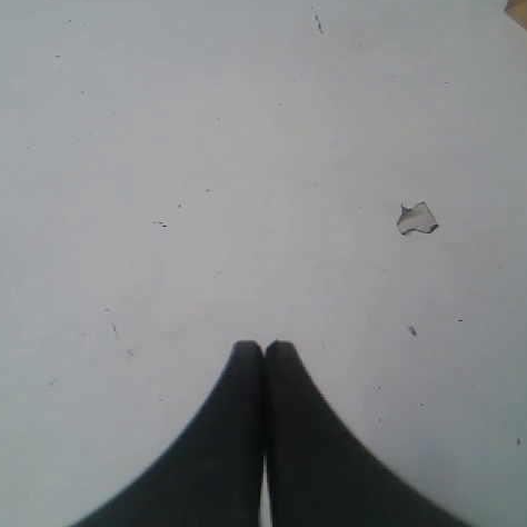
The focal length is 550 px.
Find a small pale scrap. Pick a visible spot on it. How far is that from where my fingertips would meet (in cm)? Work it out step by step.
Where the fingertips would meet: at (263, 381), depth ≈ 12.0 cm
Small pale scrap: at (417, 218), depth ≈ 29.5 cm
Forward = object depth - fingertip depth = 29.5 - 12.0 = 17.5 cm
Right of the fingertips ≈ 8.5 cm
Down from the fingertips ≈ -4.1 cm
Straight-line distance = √(forward² + right² + down²) = √(17.5² + 8.5² + (-4.1)²) = 19.9 cm
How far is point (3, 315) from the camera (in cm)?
27.4
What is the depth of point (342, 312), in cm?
26.0
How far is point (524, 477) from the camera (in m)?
0.207
